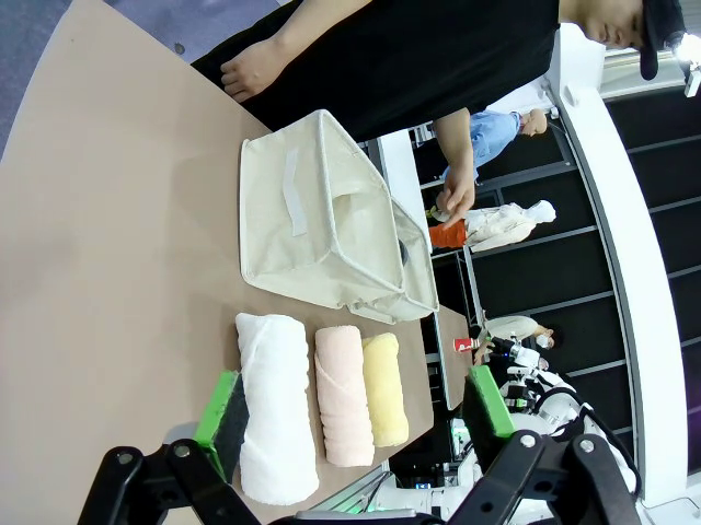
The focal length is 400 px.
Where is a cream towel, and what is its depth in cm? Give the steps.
Position in the image: (342, 394)
Opposite edges: (319, 400), (365, 394)
Size in the image = sqrt((365 - 319)^2 + (400 - 394)^2) = 46 px
Real size: about 6.9 cm
Distance from the camera = focal length * real size / size in the image = 400 * 6.9 / 46 = 60.0 cm
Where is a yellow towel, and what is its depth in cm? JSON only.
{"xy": [380, 350], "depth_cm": 71.6}
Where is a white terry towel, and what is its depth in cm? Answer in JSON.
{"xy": [278, 453], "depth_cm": 36.7}
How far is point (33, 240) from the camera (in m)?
0.238
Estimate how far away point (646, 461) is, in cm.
270.1
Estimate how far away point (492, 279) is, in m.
3.994
